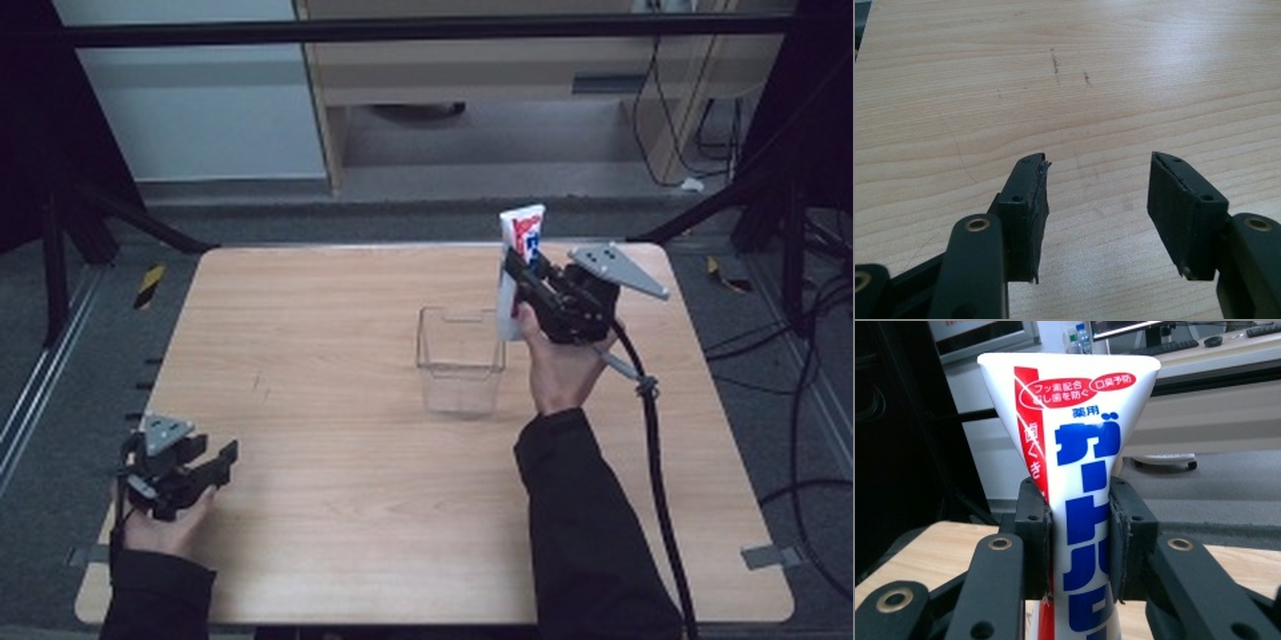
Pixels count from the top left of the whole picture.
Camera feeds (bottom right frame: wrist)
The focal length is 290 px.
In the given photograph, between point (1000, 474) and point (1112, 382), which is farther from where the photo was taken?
point (1000, 474)

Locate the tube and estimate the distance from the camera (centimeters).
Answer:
(1075, 454), 8.6 centimeters

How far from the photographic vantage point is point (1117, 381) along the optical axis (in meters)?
0.090

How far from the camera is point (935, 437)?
4.852 ft

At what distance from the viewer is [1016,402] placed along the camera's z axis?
0.280 ft

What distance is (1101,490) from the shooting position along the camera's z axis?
8.8 cm

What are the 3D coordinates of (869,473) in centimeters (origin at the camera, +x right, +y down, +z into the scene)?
(-92.1, -3.4, 126.9)

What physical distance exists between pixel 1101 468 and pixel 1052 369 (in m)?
0.033

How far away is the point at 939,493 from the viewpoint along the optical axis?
158.1 cm

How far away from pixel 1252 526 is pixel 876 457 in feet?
5.730

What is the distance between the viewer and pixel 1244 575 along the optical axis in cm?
36.4

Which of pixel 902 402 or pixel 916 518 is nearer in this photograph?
pixel 902 402

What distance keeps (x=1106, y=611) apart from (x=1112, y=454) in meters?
0.051

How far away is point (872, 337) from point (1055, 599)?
5.059ft

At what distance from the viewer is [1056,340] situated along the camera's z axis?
1.494 metres

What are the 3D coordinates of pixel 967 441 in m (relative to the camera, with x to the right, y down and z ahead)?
(-0.569, -0.222, 1.596)

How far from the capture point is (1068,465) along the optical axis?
0.085 meters

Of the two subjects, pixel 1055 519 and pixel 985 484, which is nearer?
pixel 1055 519
